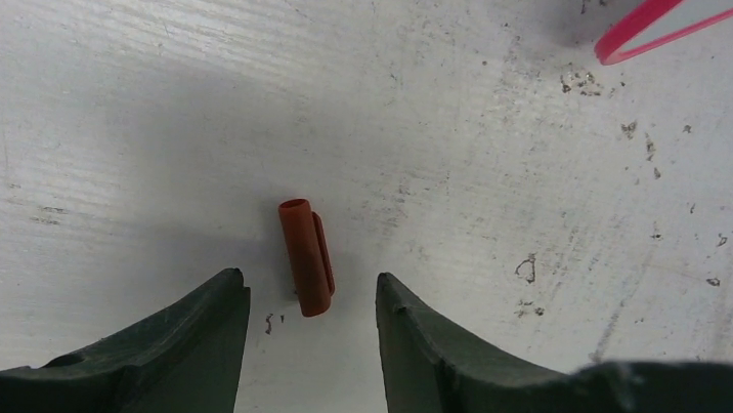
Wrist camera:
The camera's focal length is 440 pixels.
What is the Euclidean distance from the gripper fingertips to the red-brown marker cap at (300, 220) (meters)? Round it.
~0.02 meters
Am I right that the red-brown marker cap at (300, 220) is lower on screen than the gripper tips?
no
